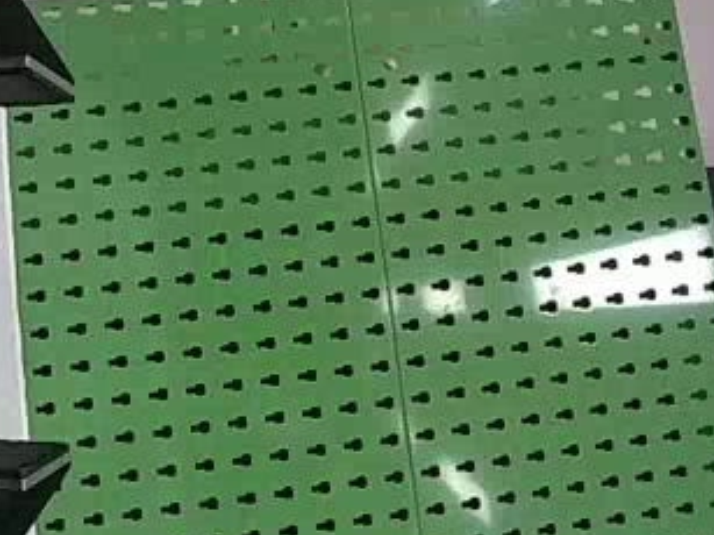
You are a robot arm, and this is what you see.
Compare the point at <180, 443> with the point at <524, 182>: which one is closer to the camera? The point at <180, 443>
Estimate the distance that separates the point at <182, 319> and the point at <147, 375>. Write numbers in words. Eighty millimetres
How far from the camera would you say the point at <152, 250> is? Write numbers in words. Six hundred twenty-eight millimetres
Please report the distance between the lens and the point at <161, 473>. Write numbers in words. Five hundred ninety-four millimetres
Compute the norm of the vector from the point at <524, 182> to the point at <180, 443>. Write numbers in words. Five hundred fifty-four millimetres
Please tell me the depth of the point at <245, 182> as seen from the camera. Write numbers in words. Six hundred thirty-five millimetres
